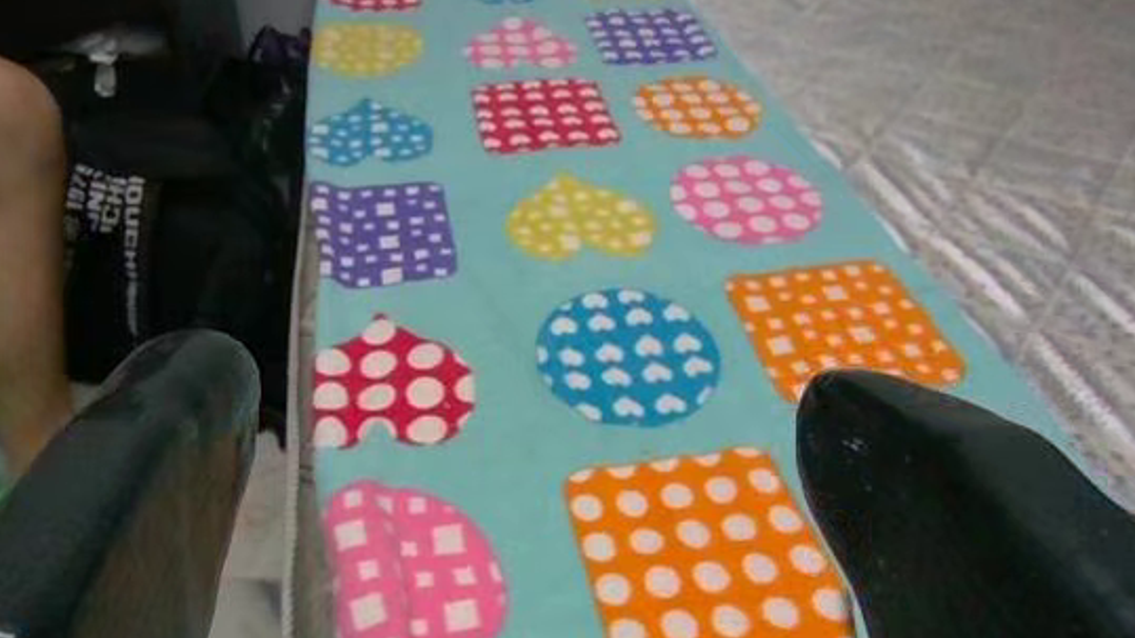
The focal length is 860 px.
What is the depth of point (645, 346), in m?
0.62
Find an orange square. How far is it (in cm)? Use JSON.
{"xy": [834, 314], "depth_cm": 64.2}
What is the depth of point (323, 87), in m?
0.91
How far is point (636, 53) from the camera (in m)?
0.97
